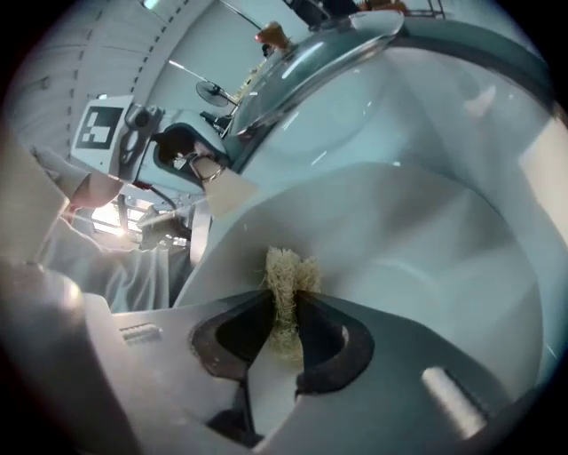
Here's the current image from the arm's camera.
* **the spot at pixel <195, 135> z-depth:** 13.3 cm.
* **the spot at pixel <196, 179> depth:** 13.9 cm.
